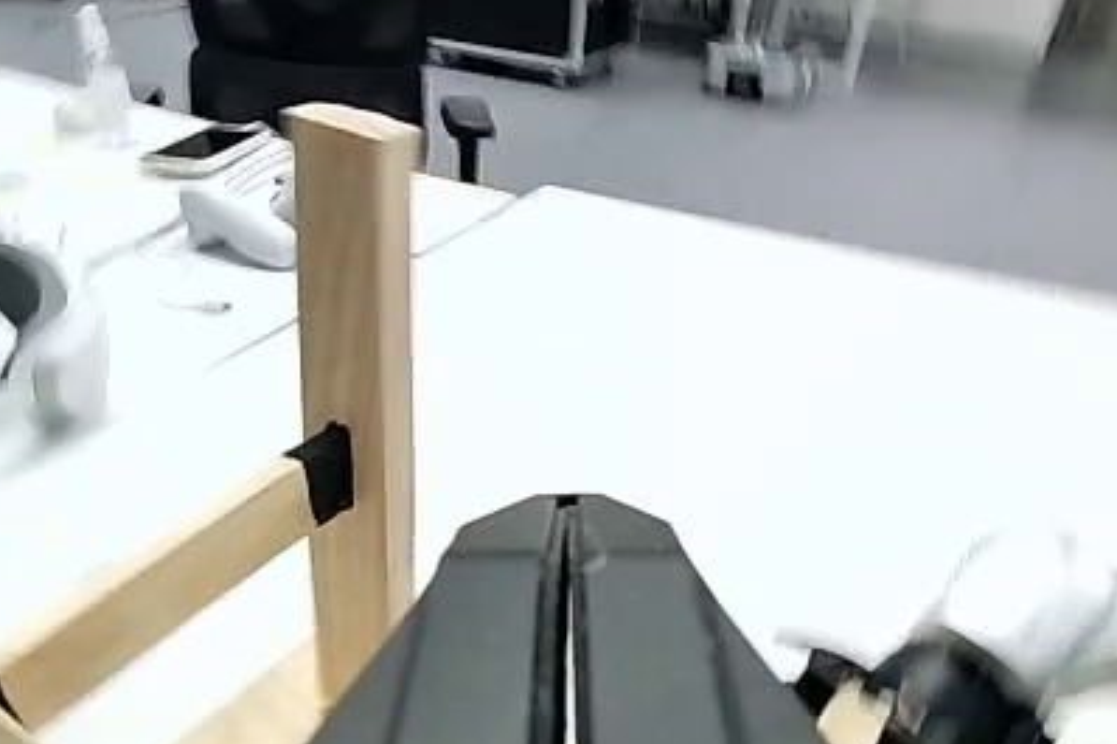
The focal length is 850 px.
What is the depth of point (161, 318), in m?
0.577
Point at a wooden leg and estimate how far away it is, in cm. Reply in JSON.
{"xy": [355, 155], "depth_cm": 18.3}
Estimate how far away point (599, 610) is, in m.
0.072
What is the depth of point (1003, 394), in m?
0.590
